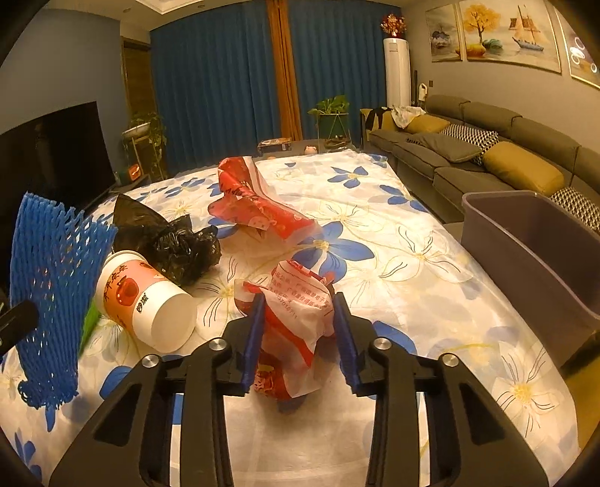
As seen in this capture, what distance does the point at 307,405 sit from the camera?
0.118 meters

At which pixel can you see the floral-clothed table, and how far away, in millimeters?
(412, 262), 212 millimeters

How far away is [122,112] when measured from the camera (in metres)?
1.569

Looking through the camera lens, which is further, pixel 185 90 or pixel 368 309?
pixel 185 90

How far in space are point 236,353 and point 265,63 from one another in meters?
3.218

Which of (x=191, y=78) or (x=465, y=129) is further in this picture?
(x=191, y=78)

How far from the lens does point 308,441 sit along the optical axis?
9.8 centimetres

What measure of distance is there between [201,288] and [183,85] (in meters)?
3.268

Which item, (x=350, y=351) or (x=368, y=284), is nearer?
(x=350, y=351)

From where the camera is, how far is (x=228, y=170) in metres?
0.255

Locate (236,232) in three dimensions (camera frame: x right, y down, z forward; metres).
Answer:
(-0.078, -0.016, 0.284)

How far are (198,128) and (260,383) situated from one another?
3279 mm

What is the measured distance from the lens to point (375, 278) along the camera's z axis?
0.662 feet

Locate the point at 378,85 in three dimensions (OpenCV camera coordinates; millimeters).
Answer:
(1085, -2190, 2481)

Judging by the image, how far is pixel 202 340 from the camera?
161 mm

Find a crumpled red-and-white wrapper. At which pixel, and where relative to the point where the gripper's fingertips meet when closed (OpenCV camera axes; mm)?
[300,299], offset (0, -10, -20)

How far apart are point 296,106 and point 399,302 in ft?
10.112

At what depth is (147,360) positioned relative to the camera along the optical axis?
0.202ft

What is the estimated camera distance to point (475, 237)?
191 mm
